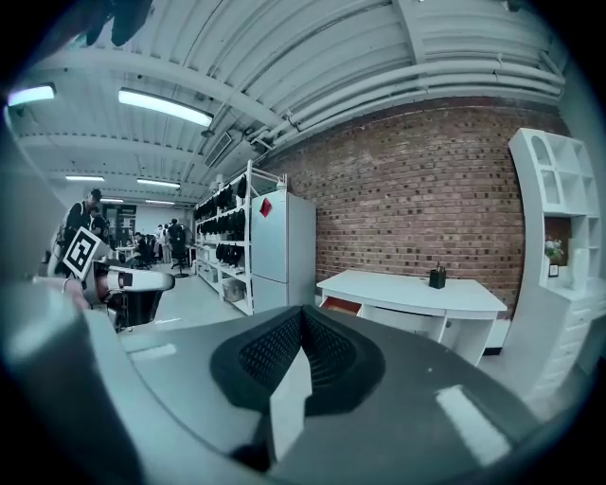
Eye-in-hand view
Query: Give the depth of the surface at (x=215, y=244) relative to the camera. Use metres. Round it.
Result: ~2.5 m
Query: Give me the depth of the surface at (x=395, y=148). Use metres. Round it.
Result: ~1.2 m
Query: Can you tell if the desk located at (x=417, y=289) is more than 0.4 m away from the camera? (yes/no)
If it isn't there, say 'can't see it'.
Result: yes
